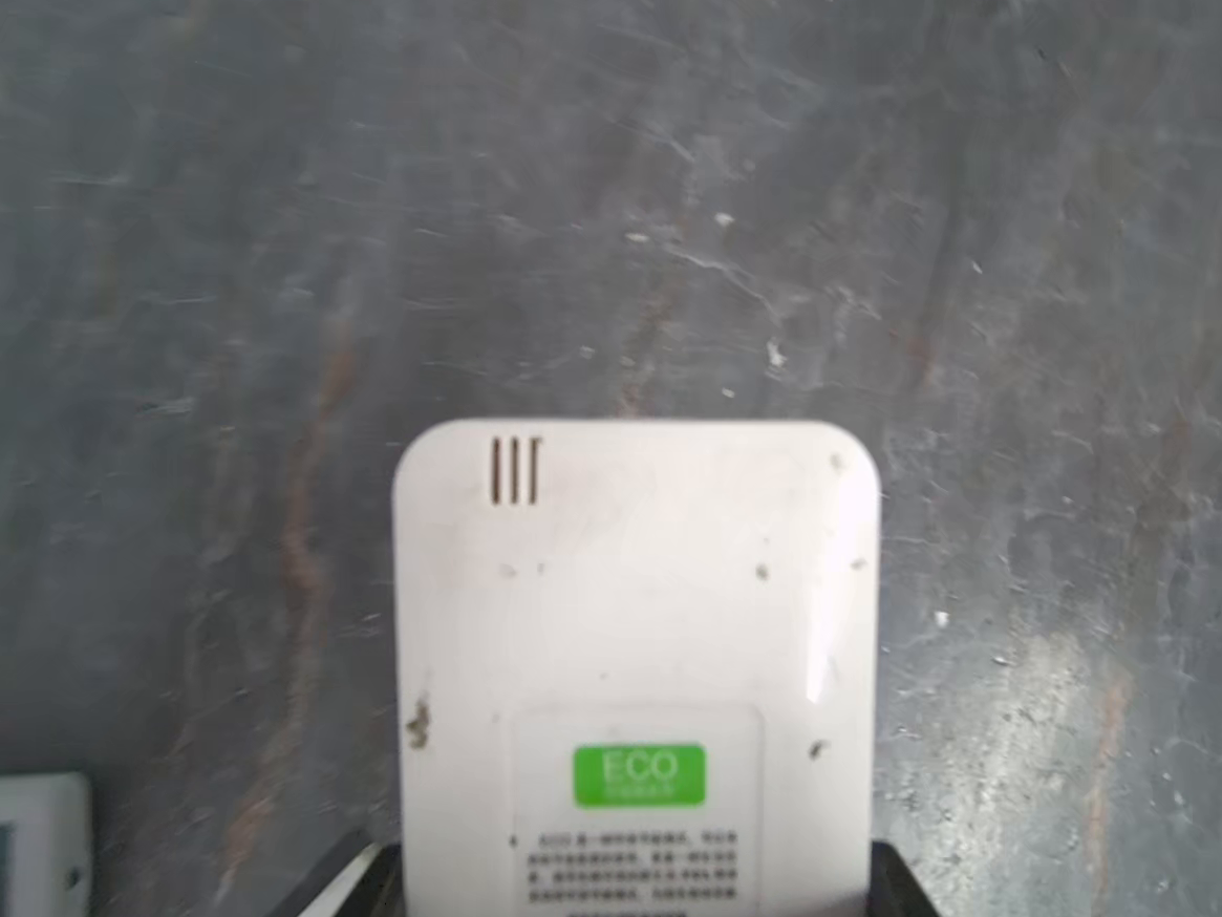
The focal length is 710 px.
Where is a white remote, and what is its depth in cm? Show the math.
Location: (638, 593)
Edge pixels: (400, 781), (872, 781)
Apparent size = 872 - 400 = 472 px
Physical size ≈ 5.4 cm
Distance = focal length * physical size / apparent size = 710 * 5.4 / 472 = 8.1 cm
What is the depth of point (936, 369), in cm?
23.2
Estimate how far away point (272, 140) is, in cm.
24.7
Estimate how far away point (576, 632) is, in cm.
7.8
